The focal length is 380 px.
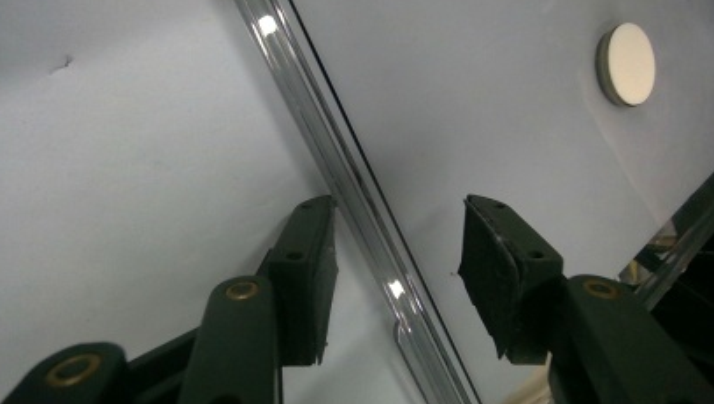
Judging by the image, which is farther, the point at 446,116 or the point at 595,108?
the point at 595,108

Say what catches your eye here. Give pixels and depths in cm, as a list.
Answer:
- disc (628, 64): 16.2 cm

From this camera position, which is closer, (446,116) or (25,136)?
(25,136)

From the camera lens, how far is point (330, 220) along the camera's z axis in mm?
84

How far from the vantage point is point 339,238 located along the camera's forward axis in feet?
0.353

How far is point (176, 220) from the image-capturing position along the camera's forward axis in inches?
3.52

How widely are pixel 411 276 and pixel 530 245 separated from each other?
1.93 inches

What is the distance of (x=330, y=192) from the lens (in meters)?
0.106

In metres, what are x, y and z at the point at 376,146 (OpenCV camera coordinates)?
(0.006, -0.016, 0.112)

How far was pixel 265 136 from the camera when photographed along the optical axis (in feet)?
0.322

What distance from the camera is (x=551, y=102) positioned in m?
0.147

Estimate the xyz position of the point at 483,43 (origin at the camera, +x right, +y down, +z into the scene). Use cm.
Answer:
(4.4, -5.5, 13.0)

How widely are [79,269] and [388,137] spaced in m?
0.083

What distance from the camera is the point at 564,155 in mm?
150

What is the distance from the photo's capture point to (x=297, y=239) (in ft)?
0.240

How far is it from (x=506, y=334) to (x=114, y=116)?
0.094 metres

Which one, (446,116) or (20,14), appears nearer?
(20,14)

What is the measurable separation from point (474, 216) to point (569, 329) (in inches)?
1.27
